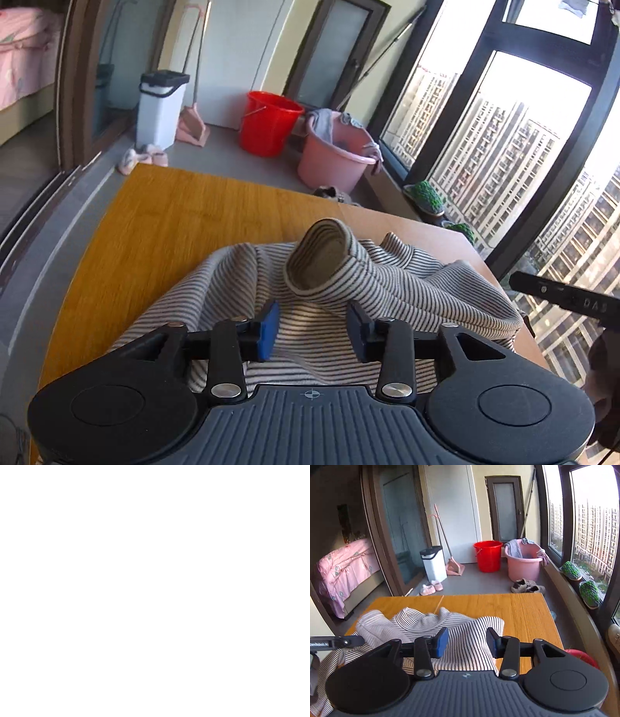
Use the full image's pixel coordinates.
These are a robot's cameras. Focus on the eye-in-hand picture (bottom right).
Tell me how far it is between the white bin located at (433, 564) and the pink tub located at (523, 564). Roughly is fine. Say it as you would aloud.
eighty-nine centimetres
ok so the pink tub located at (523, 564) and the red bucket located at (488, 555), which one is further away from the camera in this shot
the red bucket
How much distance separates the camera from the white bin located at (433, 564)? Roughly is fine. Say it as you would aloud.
one hundred forty-six centimetres
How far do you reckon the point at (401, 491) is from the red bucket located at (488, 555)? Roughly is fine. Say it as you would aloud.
one hundred forty-seven centimetres
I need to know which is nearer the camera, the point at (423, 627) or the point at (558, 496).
the point at (423, 627)
